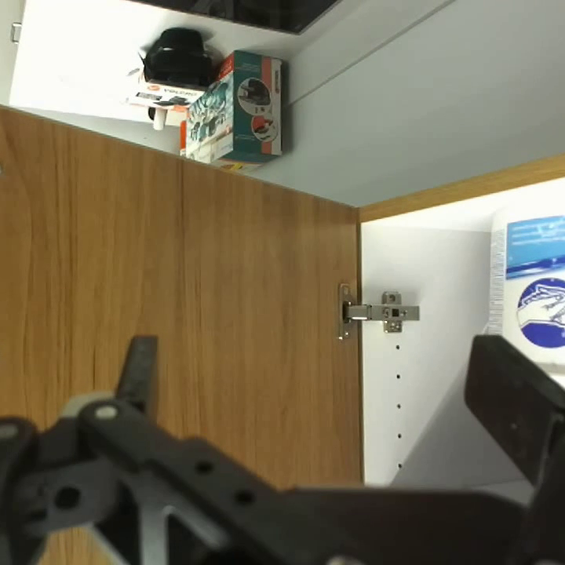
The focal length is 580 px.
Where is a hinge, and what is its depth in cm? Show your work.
Position in the image: (388, 312)
Opposite edges: (338, 311), (419, 311)
Span in pixels = 419 - 338 = 81 px
Actual span ~ 7.6 cm
Distance from the camera = focal length * actual span / span in pixels = 580 * 7.6 / 81 = 54.4 cm
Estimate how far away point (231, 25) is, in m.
1.26
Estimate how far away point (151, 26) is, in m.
1.27
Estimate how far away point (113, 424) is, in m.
0.11
